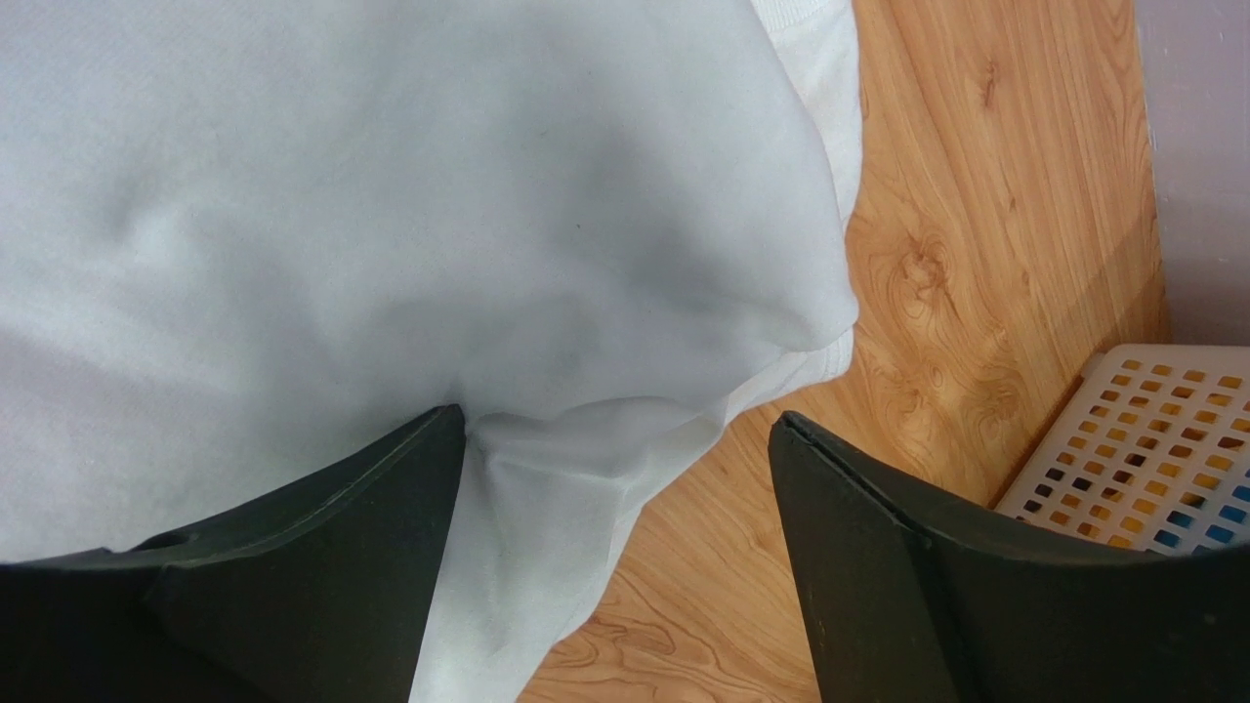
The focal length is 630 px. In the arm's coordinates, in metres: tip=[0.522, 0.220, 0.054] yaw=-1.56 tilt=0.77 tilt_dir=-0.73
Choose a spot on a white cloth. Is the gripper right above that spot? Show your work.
White cloth: pixel (375, 208)
Where the gripper would land: (591, 406)
Error right in the picture ≈ -0.042 m
Error up in the picture ≈ 0.051 m
Picture right, in the arm's axes = (cos(yaw), sin(yaw)) = (cos(-1.56), sin(-1.56)) = (0.011, -1.000)
Picture up, in the arm's axes = (-sin(yaw), cos(yaw)) = (1.000, 0.011)
Move = error right · picture right + error up · picture up = -0.042 · (0.011, -1.000) + 0.051 · (1.000, 0.011) = (0.051, 0.043) m
Goal = tip + move = (0.522, 0.220) + (0.051, 0.043) = (0.573, 0.263) m
Distance to move = √(0.051² + 0.043²) = 0.067 m
Lined up (within 0.02 m)? 0.067 ≥ 0.02, so no
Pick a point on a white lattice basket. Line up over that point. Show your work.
White lattice basket: pixel (1130, 481)
Where the gripper would land: (591, 406)
Error right in the picture ≈ 0.277 m
Error up in the picture ≈ -0.099 m
Picture right, in the arm's axes = (cos(yaw), sin(yaw)) = (cos(-1.56), sin(-1.56)) = (0.011, -1.000)
Picture up, in the arm's axes = (-sin(yaw), cos(yaw)) = (1.000, 0.011)
Move = error right · picture right + error up · picture up = 0.277 · (0.011, -1.000) + (-0.099) · (1.000, 0.011) = (-0.096, -0.278) m
Goal = tip + move = (0.522, 0.220) + (-0.096, -0.278) = (0.426, -0.058) m
Distance to move = √((-0.096)² + (-0.278)²) = 0.294 m
Lined up before the move (within 0.02 m)? 0.294 ≥ 0.02, so no
